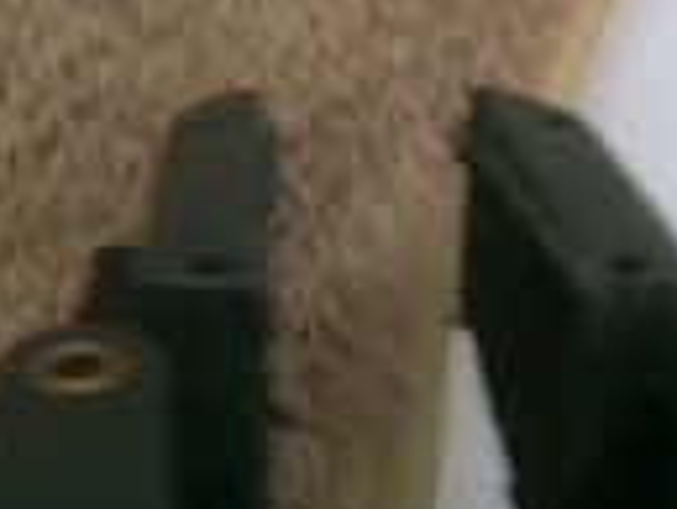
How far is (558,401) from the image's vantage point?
0.08 m

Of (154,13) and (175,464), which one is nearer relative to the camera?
(175,464)

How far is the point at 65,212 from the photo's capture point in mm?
106

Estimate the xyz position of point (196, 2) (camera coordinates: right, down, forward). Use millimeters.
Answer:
(-16, -28, 123)

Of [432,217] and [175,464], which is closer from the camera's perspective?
[175,464]

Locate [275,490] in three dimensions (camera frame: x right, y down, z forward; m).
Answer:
(-0.006, 0.020, 0.101)

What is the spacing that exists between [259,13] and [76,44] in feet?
0.07

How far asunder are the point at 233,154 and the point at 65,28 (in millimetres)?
41

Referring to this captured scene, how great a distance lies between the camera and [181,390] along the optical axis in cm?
7.6

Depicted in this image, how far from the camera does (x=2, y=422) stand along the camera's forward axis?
0.07 m

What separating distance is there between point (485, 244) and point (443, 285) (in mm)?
16

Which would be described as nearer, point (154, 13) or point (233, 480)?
point (233, 480)

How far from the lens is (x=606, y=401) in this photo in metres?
0.08

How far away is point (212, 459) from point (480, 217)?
3.2 cm

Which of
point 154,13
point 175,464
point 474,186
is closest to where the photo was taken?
point 175,464

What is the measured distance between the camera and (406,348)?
4.18 inches

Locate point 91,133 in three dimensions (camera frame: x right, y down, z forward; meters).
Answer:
(-0.025, -0.012, 0.111)

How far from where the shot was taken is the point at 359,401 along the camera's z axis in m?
0.10

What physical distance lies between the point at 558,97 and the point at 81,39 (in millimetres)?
53

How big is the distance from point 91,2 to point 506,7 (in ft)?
0.15

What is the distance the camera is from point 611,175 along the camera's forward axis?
0.09m

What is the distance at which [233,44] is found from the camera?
0.12m

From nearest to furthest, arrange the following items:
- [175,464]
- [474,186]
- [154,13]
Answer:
1. [175,464]
2. [474,186]
3. [154,13]
